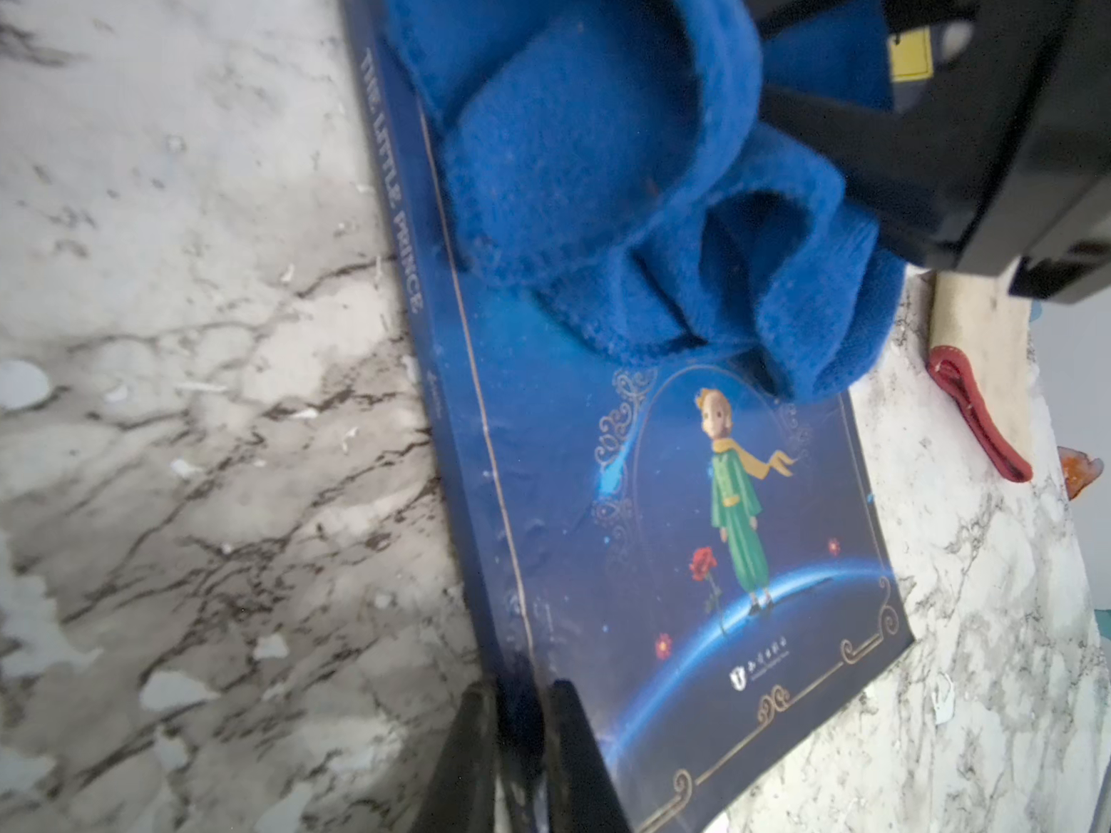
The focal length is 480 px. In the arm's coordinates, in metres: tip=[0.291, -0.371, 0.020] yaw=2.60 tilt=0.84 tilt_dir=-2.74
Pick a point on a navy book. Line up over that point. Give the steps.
Navy book: at (677, 571)
Going straight down, the gripper lands at: (507, 696)
Offset right in the image ≈ 0.052 m
Offset up in the image ≈ 0.020 m
Image right, in the arm's axes = (cos(yaw), sin(yaw)) = (cos(2.60), sin(2.60)) = (-0.857, 0.516)
Image up, in the arm's axes = (-sin(yaw), cos(yaw)) = (-0.516, -0.857)
Move = offset right × image right + offset up × image up = 0.052 × (-0.857, 0.516) + 0.020 × (-0.516, -0.857) = (-0.055, 0.010) m
Target = tip + move = (0.291, -0.371) + (-0.055, 0.010) = (0.236, -0.361) m
Length of the move = √((-0.055)² + 0.010²) = 0.056 m
Lined up to begin with (within 0.02 m)? 0.056 ≥ 0.02, so no
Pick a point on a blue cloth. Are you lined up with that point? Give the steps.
Blue cloth: at (667, 259)
Going straight down, the gripper lands at: (507, 696)
Offset right in the image ≈ 0.028 m
Offset up in the image ≈ 0.086 m
Image right, in the arm's axes = (cos(yaw), sin(yaw)) = (cos(2.60), sin(2.60)) = (-0.857, 0.516)
Image up, in the arm's axes = (-sin(yaw), cos(yaw)) = (-0.516, -0.857)
Move = offset right × image right + offset up × image up = 0.028 × (-0.857, 0.516) + 0.086 × (-0.516, -0.857) = (-0.068, -0.059) m
Target = tip + move = (0.291, -0.371) + (-0.068, -0.059) = (0.223, -0.430) m
Length of the move = √((-0.068)² + (-0.059)²) = 0.090 m
Lined up (within 0.02 m)? 0.090 ≥ 0.02, so no
